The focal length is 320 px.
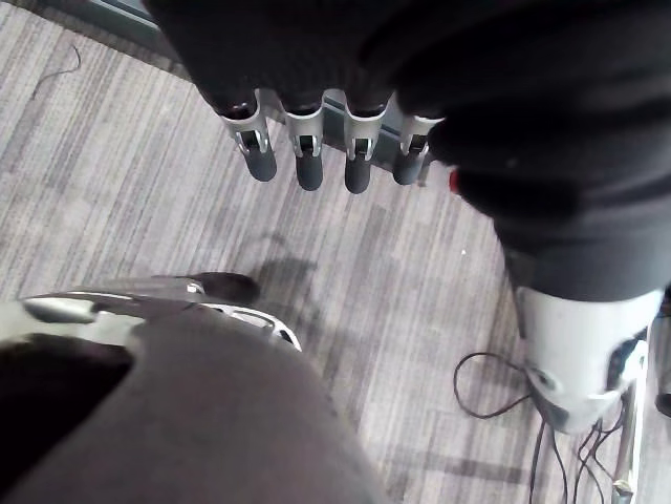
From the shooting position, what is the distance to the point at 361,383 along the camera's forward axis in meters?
0.629

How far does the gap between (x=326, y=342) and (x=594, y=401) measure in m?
0.546

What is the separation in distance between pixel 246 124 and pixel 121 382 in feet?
0.340

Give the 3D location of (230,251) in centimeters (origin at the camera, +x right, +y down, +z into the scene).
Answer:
(-20.9, -1.8, 58.0)

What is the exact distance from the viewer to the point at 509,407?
72.1cm

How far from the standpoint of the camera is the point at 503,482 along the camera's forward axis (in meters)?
0.703

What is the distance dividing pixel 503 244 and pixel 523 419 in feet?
2.728

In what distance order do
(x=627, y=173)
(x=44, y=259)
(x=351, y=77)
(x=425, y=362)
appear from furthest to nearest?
(x=425, y=362) > (x=44, y=259) > (x=351, y=77) > (x=627, y=173)

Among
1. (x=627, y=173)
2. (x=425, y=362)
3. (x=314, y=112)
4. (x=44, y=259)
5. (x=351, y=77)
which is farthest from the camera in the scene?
(x=425, y=362)

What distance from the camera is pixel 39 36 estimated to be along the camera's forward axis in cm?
51.7

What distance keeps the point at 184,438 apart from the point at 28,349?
7.2 cm

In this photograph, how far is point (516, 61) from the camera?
49 mm

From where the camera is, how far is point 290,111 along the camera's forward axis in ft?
0.414

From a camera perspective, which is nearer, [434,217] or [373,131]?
[373,131]

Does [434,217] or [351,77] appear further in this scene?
[434,217]

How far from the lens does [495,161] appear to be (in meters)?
0.063

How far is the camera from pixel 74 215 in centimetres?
52.1

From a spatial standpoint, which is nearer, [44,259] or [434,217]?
[44,259]

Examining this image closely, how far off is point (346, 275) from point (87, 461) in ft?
1.836

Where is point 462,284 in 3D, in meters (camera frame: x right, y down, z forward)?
(0.261, 0.050, 0.704)

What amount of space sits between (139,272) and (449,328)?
1.983 feet

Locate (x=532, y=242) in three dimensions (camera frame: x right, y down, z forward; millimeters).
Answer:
(41, -4, 70)

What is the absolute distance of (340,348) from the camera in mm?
622
